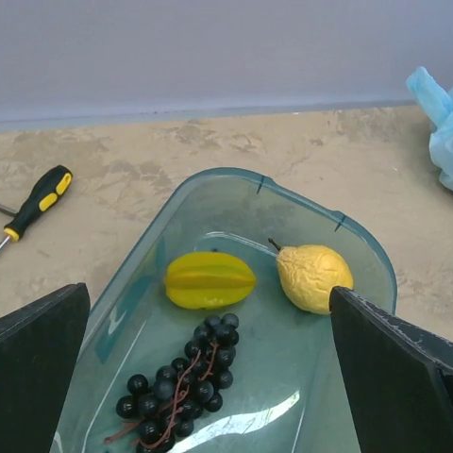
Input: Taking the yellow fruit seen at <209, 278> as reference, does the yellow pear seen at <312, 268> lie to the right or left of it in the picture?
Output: right
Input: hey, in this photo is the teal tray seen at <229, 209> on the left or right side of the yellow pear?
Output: left
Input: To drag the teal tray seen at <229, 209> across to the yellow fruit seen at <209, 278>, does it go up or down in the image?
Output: down
